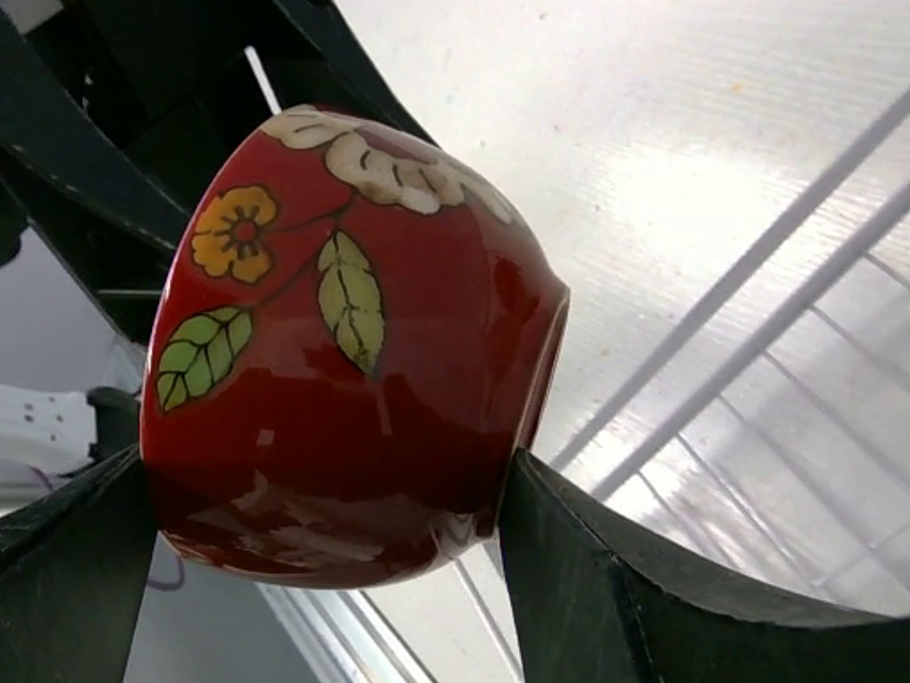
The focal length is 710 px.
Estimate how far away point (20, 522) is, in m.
0.098
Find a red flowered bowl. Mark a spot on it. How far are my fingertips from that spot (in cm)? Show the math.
Where the fingertips would meet: pixel (327, 461), depth ~ 14.9 cm
Red flowered bowl: pixel (360, 323), depth ~ 12.4 cm
Ahead = object depth - fingertip depth = 12.4 - 14.9 = -2.5 cm
Right of the fingertips ~ 0.7 cm
Down from the fingertips ~ -2.7 cm
Distance = sqrt(ahead**2 + right**2 + down**2) = sqrt((-2.5)**2 + 0.7**2 + (-2.7)**2) = 3.7 cm
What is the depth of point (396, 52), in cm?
56.7
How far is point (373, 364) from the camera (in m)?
0.123
